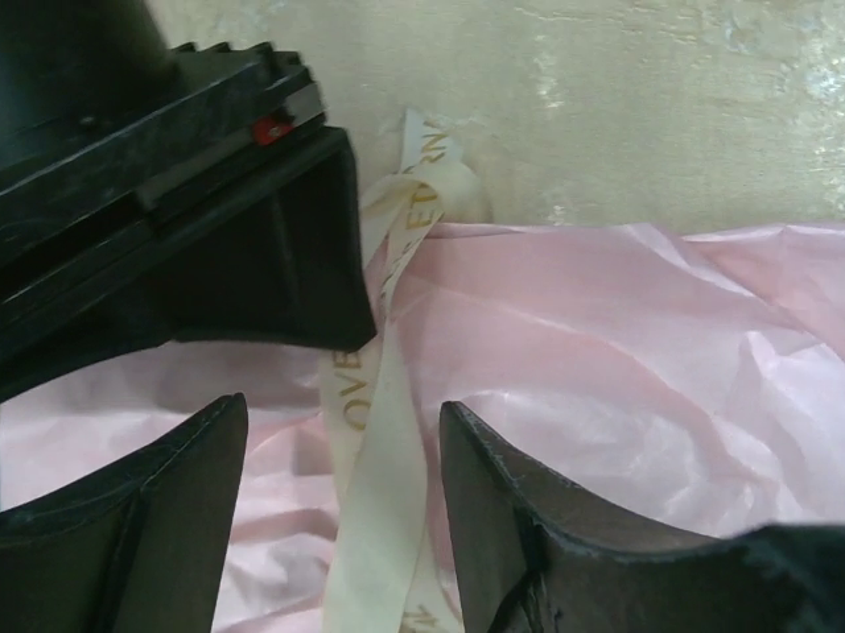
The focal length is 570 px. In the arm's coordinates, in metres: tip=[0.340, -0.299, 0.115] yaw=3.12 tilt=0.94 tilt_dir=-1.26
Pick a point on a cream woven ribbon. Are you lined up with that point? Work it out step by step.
Cream woven ribbon: at (384, 592)
Where the gripper would land, going straight down: (380, 402)
Gap right in the image ≈ 0.005 m
Gap up in the image ≈ -0.053 m
Image right, in the arm's axes = (cos(yaw), sin(yaw)) = (cos(3.12), sin(3.12)) = (-1.000, 0.022)
Image up, in the arm's axes = (-sin(yaw), cos(yaw)) = (-0.022, -1.000)
Move = gap right × image right + gap up × image up = 0.005 × (-1.000, 0.022) + (-0.053) × (-0.022, -1.000) = (-0.004, 0.053) m
Target = tip + move = (0.340, -0.299) + (-0.004, 0.053) = (0.336, -0.246) m
Distance to move = √((-0.004)² + 0.053²) = 0.053 m
Lined up (within 0.02 m)? 0.053 ≥ 0.02, so no
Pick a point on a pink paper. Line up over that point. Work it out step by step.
Pink paper: at (695, 365)
Where the gripper would land, going straight down: (380, 402)
Gap right in the image ≈ 0.089 m
Gap up in the image ≈ 0.012 m
Image right, in the arm's axes = (cos(yaw), sin(yaw)) = (cos(3.12), sin(3.12)) = (-1.000, 0.022)
Image up, in the arm's axes = (-sin(yaw), cos(yaw)) = (-0.022, -1.000)
Move = gap right × image right + gap up × image up = 0.089 × (-1.000, 0.022) + 0.012 × (-0.022, -1.000) = (-0.089, -0.010) m
Target = tip + move = (0.340, -0.299) + (-0.089, -0.010) = (0.251, -0.309) m
Distance to move = √((-0.089)² + (-0.010)²) = 0.090 m
Already lined up (within 0.02 m)? 0.090 ≥ 0.02, so no
